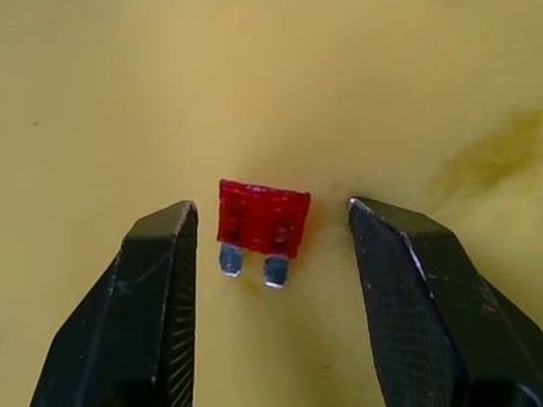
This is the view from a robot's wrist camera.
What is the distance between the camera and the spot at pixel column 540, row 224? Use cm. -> about 8.6 cm
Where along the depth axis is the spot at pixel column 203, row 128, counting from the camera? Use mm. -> about 111 mm
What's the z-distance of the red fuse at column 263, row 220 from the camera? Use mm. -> about 99 mm
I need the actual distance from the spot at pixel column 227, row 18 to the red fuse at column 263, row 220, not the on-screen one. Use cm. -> about 4.3 cm
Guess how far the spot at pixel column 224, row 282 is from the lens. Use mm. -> about 105 mm
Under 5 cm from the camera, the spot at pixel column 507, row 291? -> no
